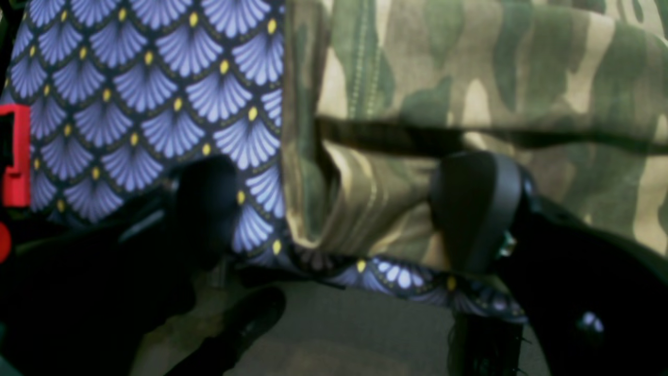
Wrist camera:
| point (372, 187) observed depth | 0.11 m |
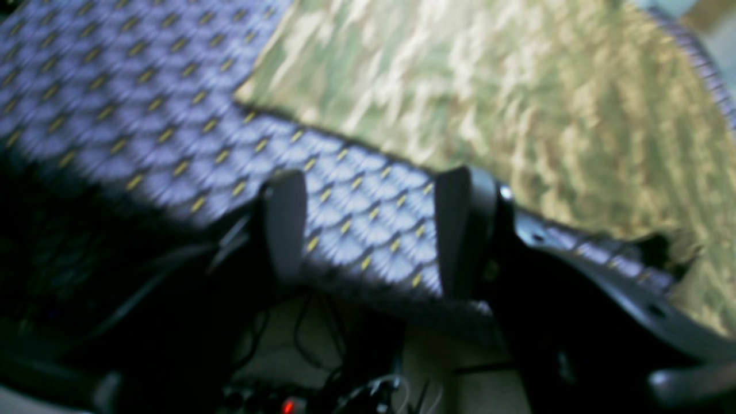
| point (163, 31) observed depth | 0.26 m |
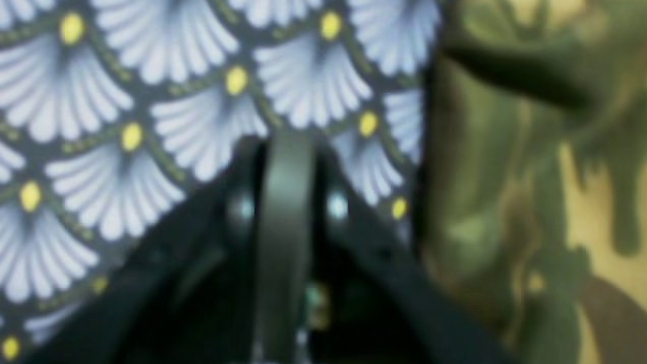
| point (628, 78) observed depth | 0.17 m |
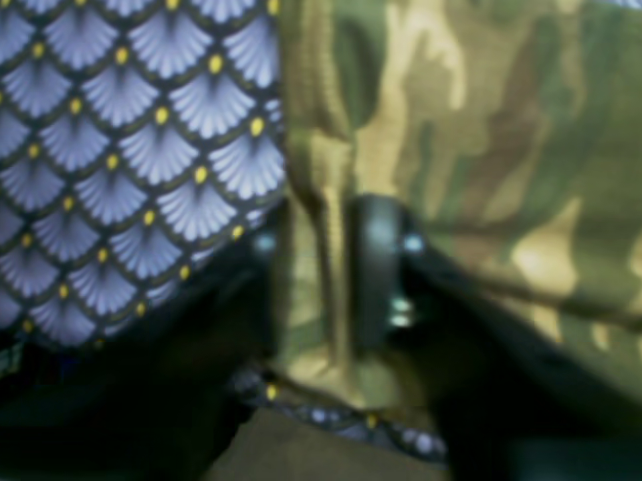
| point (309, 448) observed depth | 0.93 m |
